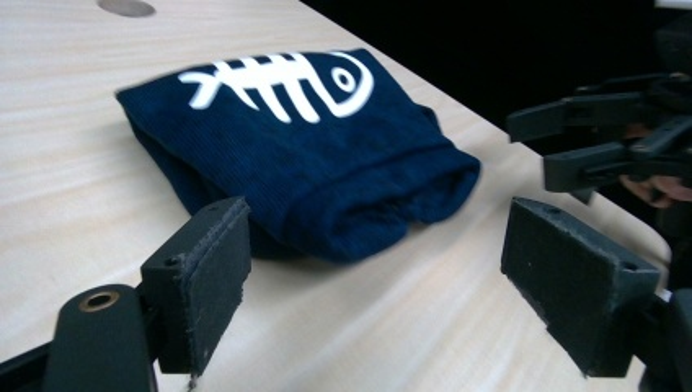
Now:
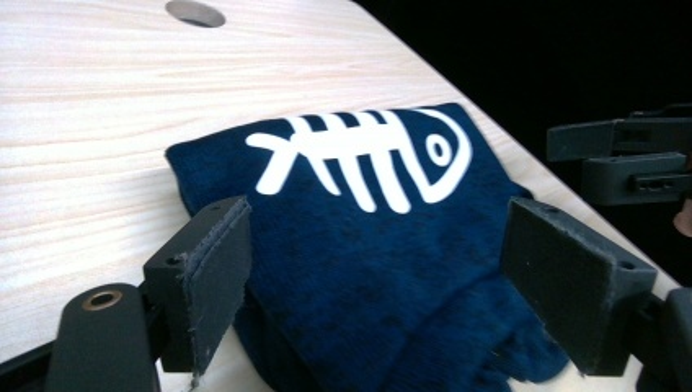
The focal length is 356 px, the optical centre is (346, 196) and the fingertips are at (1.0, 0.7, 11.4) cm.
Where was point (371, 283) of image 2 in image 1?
[284, 155]
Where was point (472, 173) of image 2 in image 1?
[375, 96]
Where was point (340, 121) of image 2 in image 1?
[255, 62]
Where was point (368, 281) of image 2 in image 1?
[281, 155]
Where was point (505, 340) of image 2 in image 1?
[399, 197]
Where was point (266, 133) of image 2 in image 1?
[195, 71]
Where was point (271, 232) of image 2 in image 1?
[203, 127]
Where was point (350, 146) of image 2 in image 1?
[265, 78]
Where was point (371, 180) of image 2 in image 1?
[286, 101]
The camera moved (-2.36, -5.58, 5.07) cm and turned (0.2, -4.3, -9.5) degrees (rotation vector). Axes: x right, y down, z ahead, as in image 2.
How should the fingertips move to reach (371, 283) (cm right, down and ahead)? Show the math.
Same point in image 1: (284, 155)
Lens distortion: small
With the camera's turn undone = (284, 155) rotated by (-0.2, 4.3, 9.5) degrees = (319, 149)
Parallax in y = 149 − 283 = -134 px
Pixels from centre = 149 − 196 = -47 px
Depth = (focal length × move down − pixels from centre × move ahead) / parallax = (356 × (-5.58) − (-47) × 5.07) / (-134) = (-1986.48 − (-238.29)) / (-134) = -1748.19 / (-134) = 13.0 cm
Right of the camera = (x − centre x) × depth / focal length = (371 − 346) × 13.0 / 356 = 0.9 cm
Down from the camera = (y − centre y) × depth / focal length = (283 − 196) × 13.0 / 356 = 3.2 cm
From the fingertips = (right, down, depth) − fingertips = (0.9, 3.2, 13.0) − (1.0, 0.7, 11.4) = (-0.1, 2.5, 1.6) cm
Between the fingers? no
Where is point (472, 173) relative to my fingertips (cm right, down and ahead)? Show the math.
Same point in image 1: (375, 96)
Lens distortion: small
With the camera's turn undone = (375, 96) rotated by (-0.2, 4.3, 9.5) degrees = (418, 105)
Parallax in y = 105 − 173 = -68 px
Pixels from centre = 105 − 196 = -91 px
Depth = (focal length × move down − pixels from centre × move ahead) / parallax = (356 × (-5.58) − (-91) × 5.07) / (-68) = (-1986.48 − (-461.37)) / (-68) = -1525.11 / (-68) = 22.4 cm
Right of the camera = (x − centre x) × depth / focal length = (472 − 346) × 22.4 / 356 = 7.9 cm
Down from the camera = (y − centre y) × depth / focal length = (173 − 196) × 22.4 / 356 = -1.4 cm
From the fingertips = (right, down, depth) − fingertips = (7.9, -1.4, 22.4) − (1.0, 0.7, 11.4) = (6.9, -2.1, 11.0) cm
Between the fingers? no
